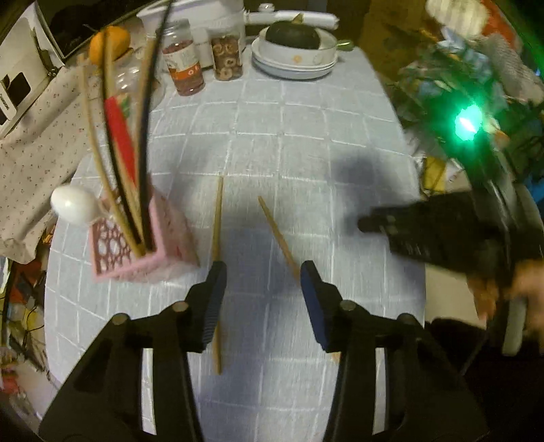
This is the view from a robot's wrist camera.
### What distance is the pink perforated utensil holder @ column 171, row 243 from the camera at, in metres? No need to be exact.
0.17 m, roughly.

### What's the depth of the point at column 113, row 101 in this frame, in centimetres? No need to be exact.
Roughly 10 cm from the viewpoint.

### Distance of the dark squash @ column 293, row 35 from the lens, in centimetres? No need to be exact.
Its depth is about 25 cm.

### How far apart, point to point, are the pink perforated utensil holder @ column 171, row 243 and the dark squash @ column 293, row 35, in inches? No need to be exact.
Around 14 in, point to point.

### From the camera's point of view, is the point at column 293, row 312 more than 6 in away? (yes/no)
Yes.

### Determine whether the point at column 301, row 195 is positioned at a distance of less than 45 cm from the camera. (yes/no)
Yes.

